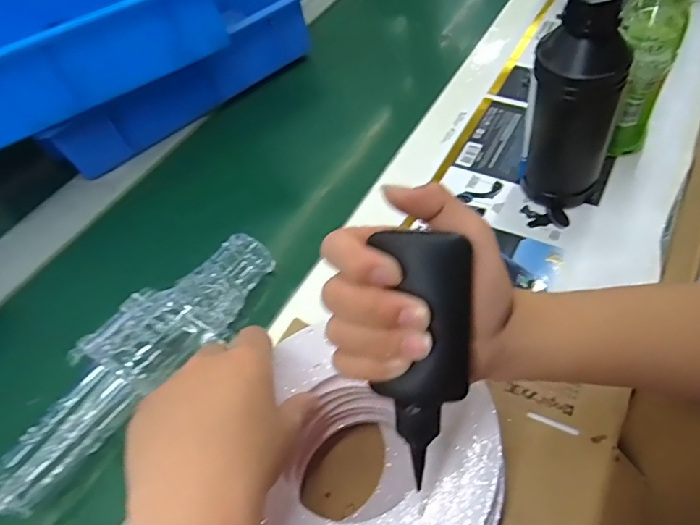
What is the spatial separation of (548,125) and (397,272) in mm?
320

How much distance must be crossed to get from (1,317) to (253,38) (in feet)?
1.576

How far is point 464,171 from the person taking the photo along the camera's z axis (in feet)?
1.964

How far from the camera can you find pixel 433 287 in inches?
9.72

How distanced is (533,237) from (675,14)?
10.64 inches

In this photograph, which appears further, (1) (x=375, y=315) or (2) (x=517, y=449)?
(2) (x=517, y=449)

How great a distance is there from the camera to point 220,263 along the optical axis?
0.524m

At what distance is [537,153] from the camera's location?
1.644 feet

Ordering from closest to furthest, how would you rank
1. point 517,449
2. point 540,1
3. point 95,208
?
point 517,449, point 95,208, point 540,1

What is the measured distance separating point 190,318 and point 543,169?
392 millimetres

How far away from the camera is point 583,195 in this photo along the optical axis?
0.537m

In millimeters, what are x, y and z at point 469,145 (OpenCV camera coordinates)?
(157, -152, 623)

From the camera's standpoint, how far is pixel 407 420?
0.864 feet

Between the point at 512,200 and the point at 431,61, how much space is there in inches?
35.76

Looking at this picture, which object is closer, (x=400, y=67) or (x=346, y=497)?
(x=346, y=497)

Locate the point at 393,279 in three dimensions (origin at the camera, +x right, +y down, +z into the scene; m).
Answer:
(0.023, 0.009, 0.242)

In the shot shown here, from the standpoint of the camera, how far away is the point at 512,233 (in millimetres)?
523

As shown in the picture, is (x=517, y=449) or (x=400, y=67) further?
(x=400, y=67)

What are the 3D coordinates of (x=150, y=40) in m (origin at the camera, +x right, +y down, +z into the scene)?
(-0.223, -0.256, 0.616)

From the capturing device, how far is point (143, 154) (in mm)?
726

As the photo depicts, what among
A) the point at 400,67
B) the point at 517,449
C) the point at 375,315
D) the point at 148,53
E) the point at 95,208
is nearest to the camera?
the point at 375,315

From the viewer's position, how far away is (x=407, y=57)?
1.273 metres

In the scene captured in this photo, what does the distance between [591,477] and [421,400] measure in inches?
8.21
